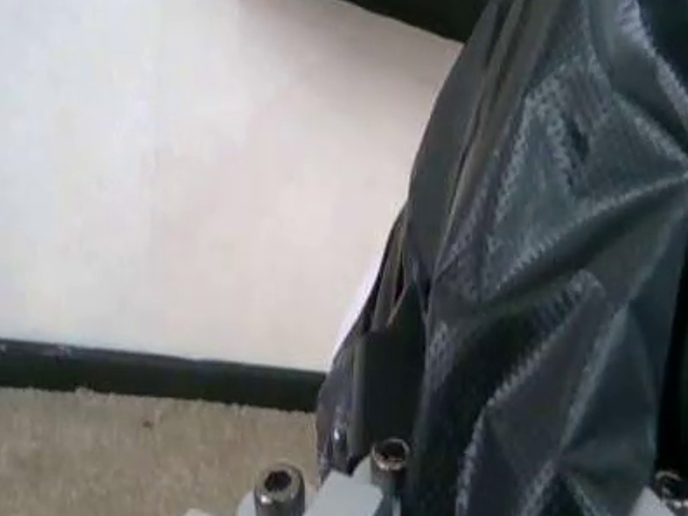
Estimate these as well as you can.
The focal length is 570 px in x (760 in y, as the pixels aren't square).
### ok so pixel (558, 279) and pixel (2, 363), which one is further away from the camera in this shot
Pixel (2, 363).

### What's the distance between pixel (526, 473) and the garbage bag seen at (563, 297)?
About 0.018 m.

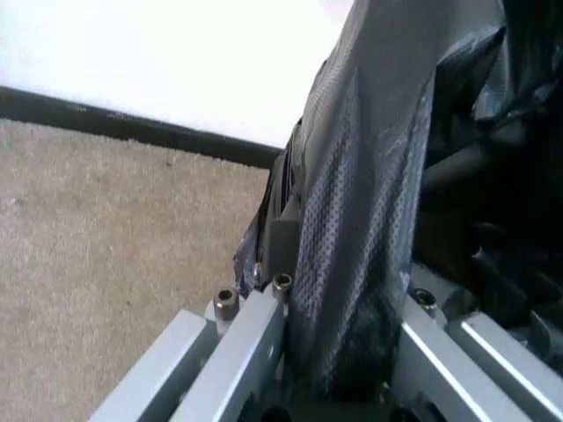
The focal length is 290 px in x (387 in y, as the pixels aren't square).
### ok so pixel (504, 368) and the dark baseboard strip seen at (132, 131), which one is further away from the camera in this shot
The dark baseboard strip seen at (132, 131).

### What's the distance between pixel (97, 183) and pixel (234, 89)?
About 0.278 m.

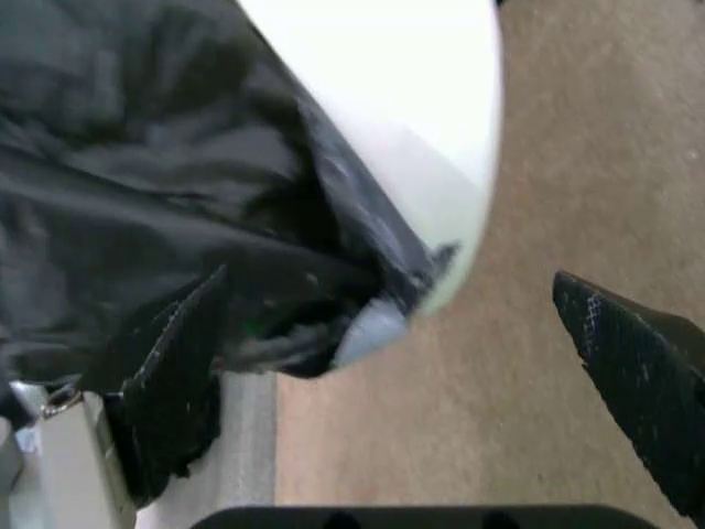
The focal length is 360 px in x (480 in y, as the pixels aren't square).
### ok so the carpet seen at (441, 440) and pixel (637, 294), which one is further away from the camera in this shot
The carpet seen at (441, 440).

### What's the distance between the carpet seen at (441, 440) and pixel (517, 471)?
About 0.105 m.

